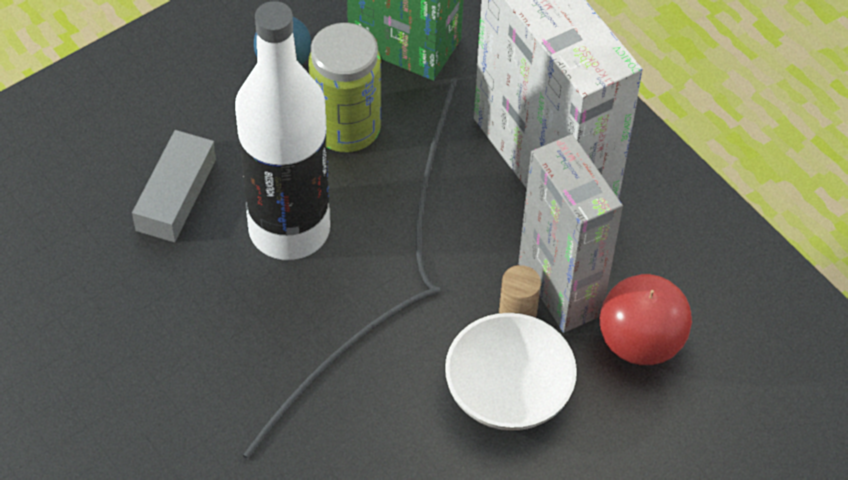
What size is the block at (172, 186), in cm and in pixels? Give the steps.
Real size ≈ 10.6 cm
Endpoints: (149, 234), (198, 137)
Apparent size = √((198 - 149)² + (234 - 137)²) = 109 px
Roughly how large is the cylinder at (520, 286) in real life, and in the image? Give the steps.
Real size ≈ 4.2 cm
Endpoints: (517, 313), (523, 266)
Apparent size = √((523 - 517)² + (313 - 266)²) = 47 px
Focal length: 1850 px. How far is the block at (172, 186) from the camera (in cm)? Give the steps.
Distance = focal length · real size / apparent size = 1850 · 10.6 / 109 = 179.9 cm
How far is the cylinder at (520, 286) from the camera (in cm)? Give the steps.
Distance = focal length · real size / apparent size = 1850 · 4.2 / 47 = 165.3 cm
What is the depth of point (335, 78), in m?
1.688
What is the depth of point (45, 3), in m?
2.994
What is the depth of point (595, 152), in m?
1.642
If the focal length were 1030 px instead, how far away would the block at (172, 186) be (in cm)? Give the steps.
Distance = focal length · real size / apparent size = 1030 · 10.6 / 109 = 100.2 cm
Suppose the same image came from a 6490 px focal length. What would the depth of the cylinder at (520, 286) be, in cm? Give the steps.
Distance = focal length · real size / apparent size = 6490 · 4.2 / 47 = 580.0 cm
